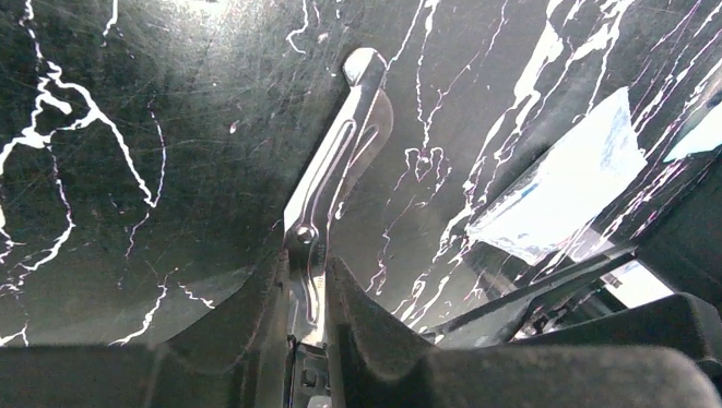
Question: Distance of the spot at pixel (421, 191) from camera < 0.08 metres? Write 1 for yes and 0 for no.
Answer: 0

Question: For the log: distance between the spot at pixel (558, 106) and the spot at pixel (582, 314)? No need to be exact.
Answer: About 0.34 metres.

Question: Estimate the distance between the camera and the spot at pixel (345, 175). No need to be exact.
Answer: About 0.15 metres.

